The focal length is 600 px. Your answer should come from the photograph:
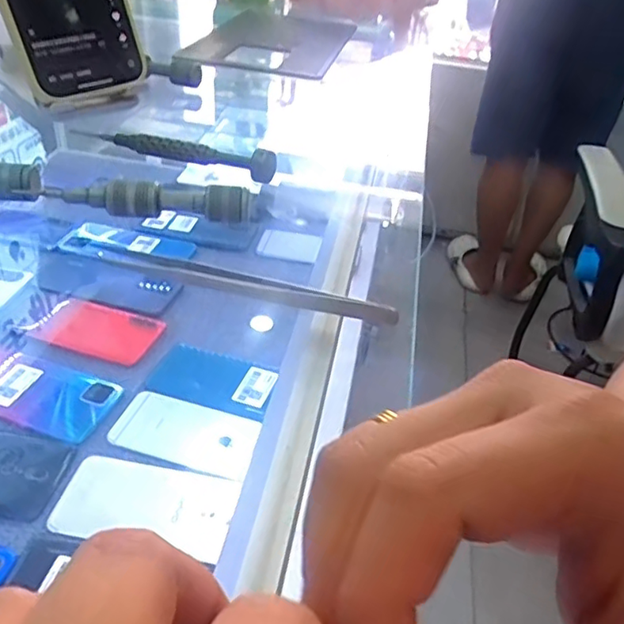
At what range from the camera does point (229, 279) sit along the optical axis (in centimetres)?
24.4

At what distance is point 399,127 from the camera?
85.8cm

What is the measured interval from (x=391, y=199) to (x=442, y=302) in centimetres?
88.0

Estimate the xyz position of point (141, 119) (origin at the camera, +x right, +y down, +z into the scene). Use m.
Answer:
(-0.346, -0.390, 1.215)

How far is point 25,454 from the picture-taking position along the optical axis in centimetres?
50.0

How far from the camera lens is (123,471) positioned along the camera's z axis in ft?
1.610

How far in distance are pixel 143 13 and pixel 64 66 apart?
0.601 metres

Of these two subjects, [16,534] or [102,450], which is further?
[102,450]

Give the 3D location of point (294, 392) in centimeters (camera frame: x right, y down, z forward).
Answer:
(-0.6, 2.9, 21.7)

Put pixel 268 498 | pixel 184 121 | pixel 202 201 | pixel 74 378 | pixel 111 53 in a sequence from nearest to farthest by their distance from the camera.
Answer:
1. pixel 268 498
2. pixel 202 201
3. pixel 111 53
4. pixel 74 378
5. pixel 184 121

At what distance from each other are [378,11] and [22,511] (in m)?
0.656

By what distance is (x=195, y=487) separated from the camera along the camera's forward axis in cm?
47.7

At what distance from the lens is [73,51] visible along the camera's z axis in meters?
0.363

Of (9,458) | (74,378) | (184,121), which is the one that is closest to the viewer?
(9,458)

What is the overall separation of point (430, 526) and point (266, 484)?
0.288 ft

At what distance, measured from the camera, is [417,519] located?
0.105 m

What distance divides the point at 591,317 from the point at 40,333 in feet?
2.932

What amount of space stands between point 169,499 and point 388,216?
0.566m

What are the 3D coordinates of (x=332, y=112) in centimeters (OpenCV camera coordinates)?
(3.0, -30.1, 90.3)

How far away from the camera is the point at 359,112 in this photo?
0.869 m

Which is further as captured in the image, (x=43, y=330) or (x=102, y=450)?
(x=43, y=330)

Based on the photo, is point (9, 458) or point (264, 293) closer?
point (264, 293)

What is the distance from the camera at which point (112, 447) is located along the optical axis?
513 mm
